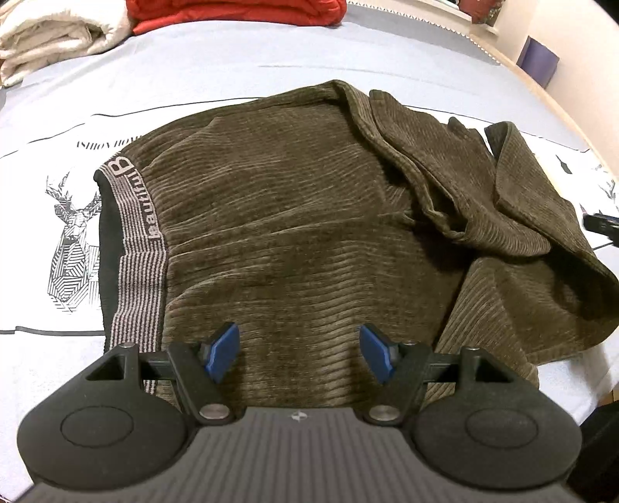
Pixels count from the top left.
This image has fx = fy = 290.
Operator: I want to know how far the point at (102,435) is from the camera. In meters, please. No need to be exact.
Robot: Maybe 0.04 meters.
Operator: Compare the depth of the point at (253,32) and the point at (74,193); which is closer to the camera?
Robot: The closer one is the point at (74,193).
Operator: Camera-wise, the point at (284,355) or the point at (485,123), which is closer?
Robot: Looks like the point at (284,355).
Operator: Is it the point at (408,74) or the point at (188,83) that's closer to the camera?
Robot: The closer one is the point at (188,83).
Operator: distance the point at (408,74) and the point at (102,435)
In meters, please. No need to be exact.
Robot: Somewhere around 0.67 meters.
